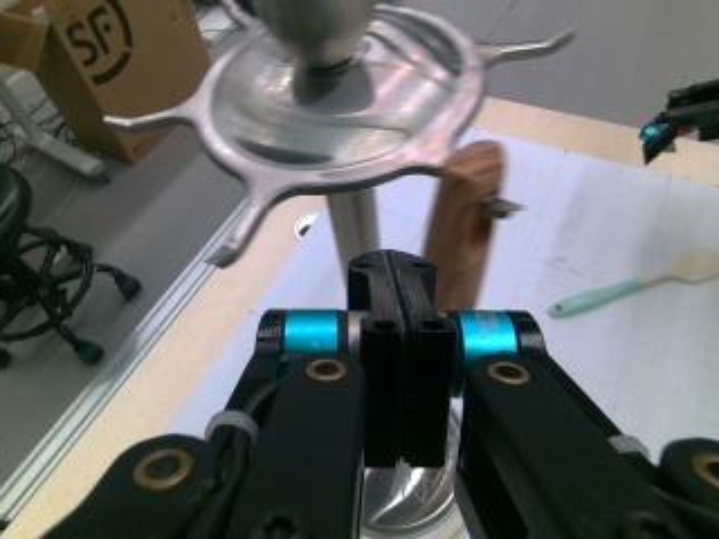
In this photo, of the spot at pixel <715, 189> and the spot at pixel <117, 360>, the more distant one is the spot at pixel <117, 360>.
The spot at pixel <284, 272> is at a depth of 0.587 m.
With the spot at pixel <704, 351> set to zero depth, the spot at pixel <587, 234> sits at 0.094 m.
